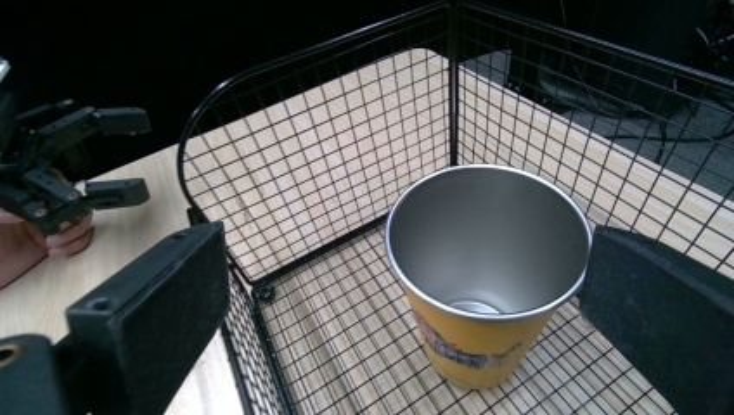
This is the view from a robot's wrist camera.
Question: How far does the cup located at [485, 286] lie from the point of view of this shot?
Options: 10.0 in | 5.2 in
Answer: 10.0 in

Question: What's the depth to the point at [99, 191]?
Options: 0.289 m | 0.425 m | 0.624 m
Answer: 0.289 m

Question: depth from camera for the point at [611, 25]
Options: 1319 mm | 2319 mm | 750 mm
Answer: 1319 mm

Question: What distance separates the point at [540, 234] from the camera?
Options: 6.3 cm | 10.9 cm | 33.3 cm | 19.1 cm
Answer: 19.1 cm

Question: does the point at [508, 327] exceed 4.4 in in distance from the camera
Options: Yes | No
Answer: Yes

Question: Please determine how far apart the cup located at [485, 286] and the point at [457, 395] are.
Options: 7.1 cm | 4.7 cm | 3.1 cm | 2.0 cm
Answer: 7.1 cm

